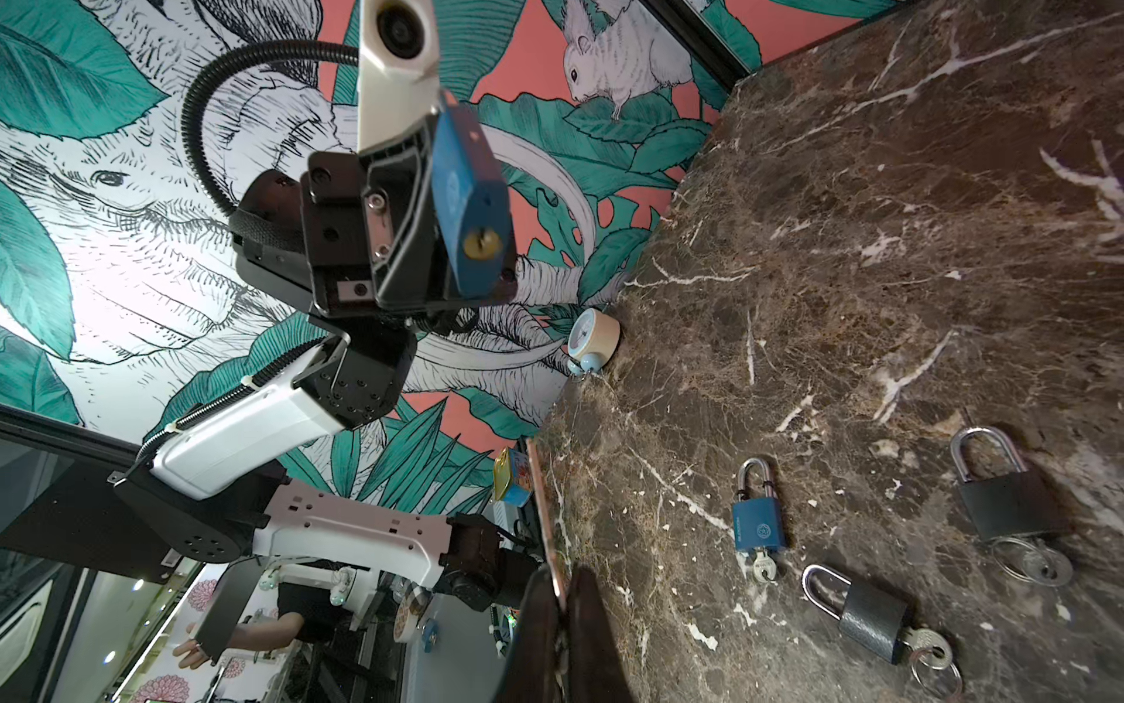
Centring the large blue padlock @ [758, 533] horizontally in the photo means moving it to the left.
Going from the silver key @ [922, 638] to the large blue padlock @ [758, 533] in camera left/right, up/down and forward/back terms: 4 cm left, 2 cm up and 9 cm forward.
